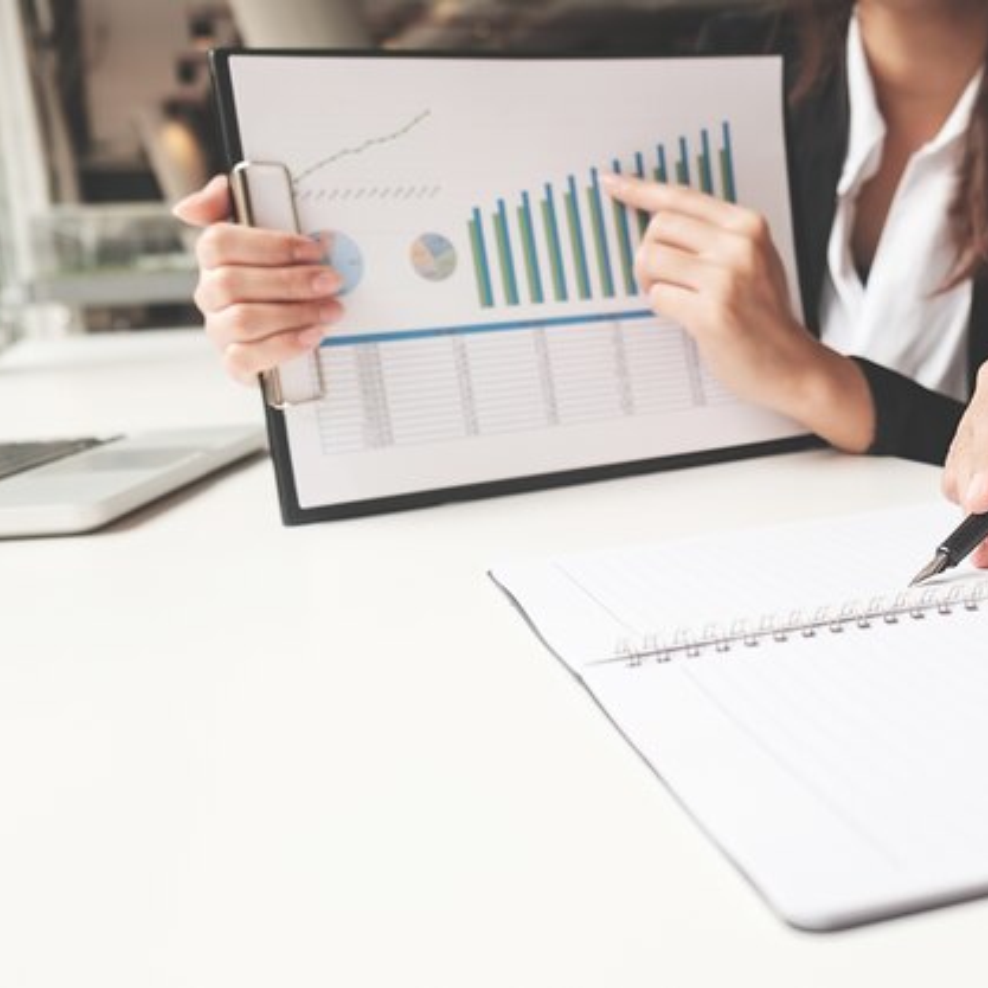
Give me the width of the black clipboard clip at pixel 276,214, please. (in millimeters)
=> 26 millimeters
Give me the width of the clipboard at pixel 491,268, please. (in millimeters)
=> 257 millimeters
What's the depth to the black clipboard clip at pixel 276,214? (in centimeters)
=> 71.7 centimeters
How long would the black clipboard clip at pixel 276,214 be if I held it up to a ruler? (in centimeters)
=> 10.7 centimeters
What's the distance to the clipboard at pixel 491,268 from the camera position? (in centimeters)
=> 75.9 centimeters
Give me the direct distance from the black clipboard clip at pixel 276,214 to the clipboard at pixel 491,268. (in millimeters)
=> 101 millimeters
